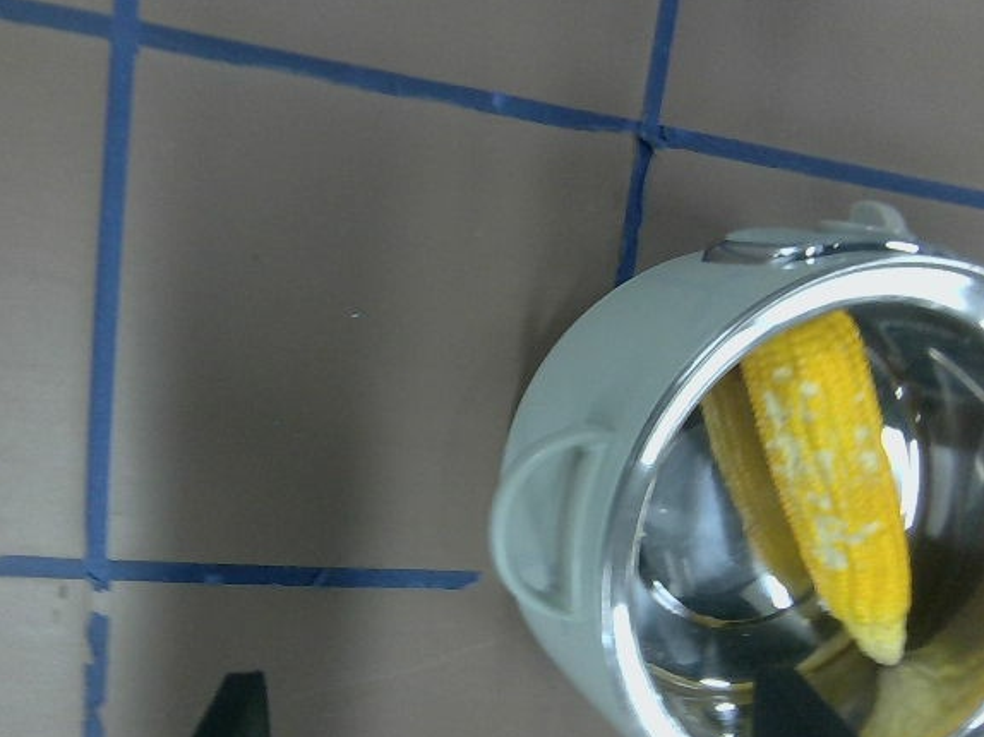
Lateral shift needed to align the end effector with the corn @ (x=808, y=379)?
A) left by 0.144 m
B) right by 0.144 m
B) right by 0.144 m
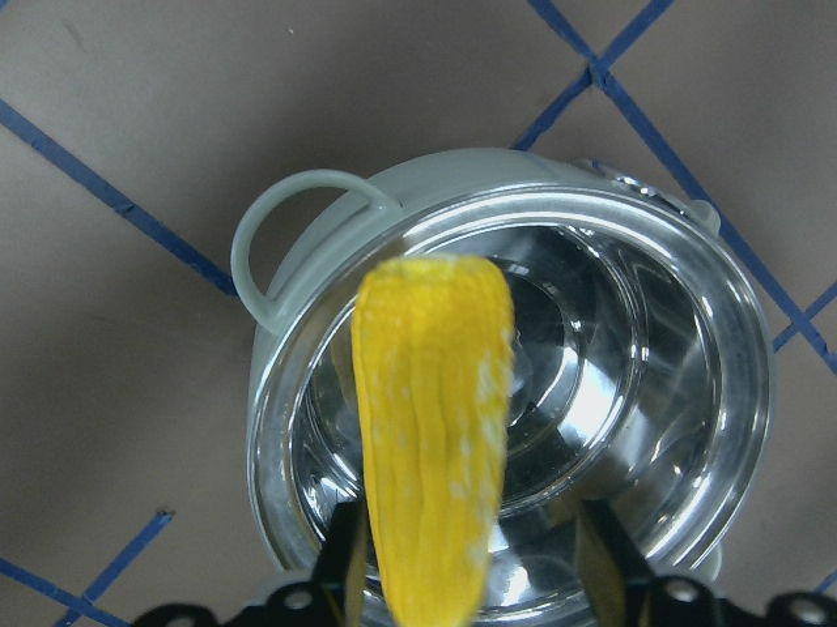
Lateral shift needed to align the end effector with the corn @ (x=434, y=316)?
left by 0.008 m
